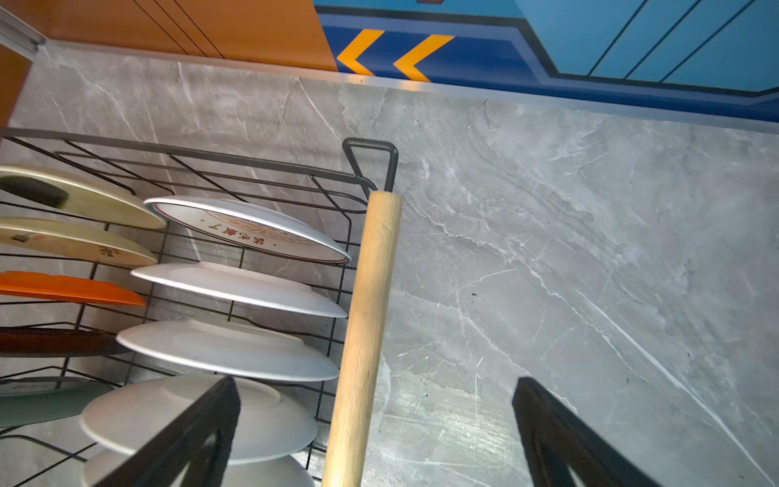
Checking alignment with the white plate at x=131, y=413: does the arm go left or right?
(A) left (B) right
A
Which direction, up or down in its own view, must the hand go to point right at the wooden handle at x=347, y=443?
(A) up (B) down
B
How far sideways must you move the gripper to be aligned with the orange plate at x=58, y=289?
(A) 30.8 centimetres to the left (B) 30.8 centimetres to the right
A
what's the forward distance to the white plate at x=131, y=413 from the fingertips along the gripper's pointing direction
(A) 3.3 centimetres (B) 1.9 centimetres (C) 5.9 centimetres (D) 1.1 centimetres
C
Give me the depth of the wooden handle.
(A) 12.2 centimetres (B) 25.4 centimetres
A
To center the gripper on the wooden handle, go left or right?
(A) right (B) left
B
